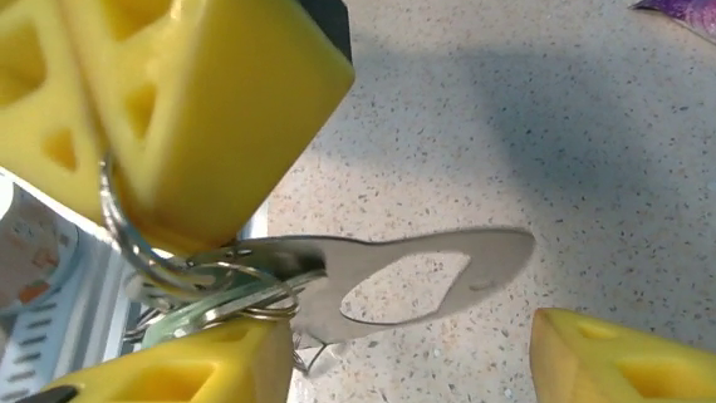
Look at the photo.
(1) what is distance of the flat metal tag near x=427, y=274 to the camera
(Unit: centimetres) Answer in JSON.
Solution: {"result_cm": 29.2}
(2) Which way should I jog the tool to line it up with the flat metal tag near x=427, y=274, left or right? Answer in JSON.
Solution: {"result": "right"}
